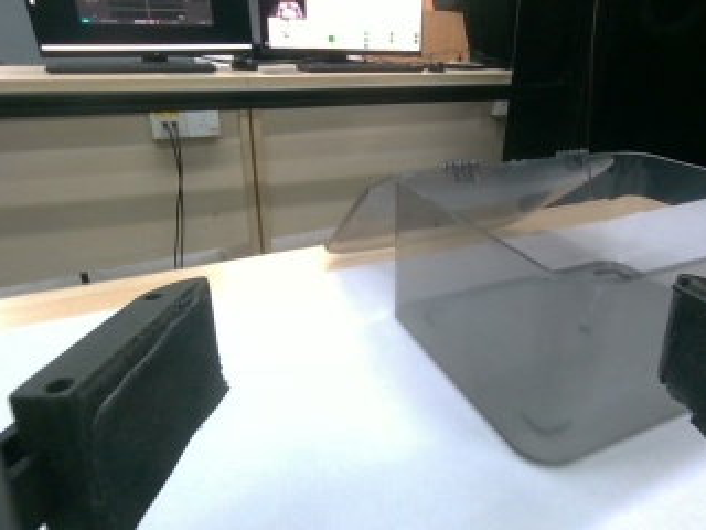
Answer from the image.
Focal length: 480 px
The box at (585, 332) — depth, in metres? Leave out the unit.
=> 0.18
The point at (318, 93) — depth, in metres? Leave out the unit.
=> 1.06
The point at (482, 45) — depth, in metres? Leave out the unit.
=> 1.98
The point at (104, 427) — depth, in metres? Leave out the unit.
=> 0.06
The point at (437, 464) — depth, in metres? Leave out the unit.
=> 0.22
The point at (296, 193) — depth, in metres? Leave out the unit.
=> 1.55
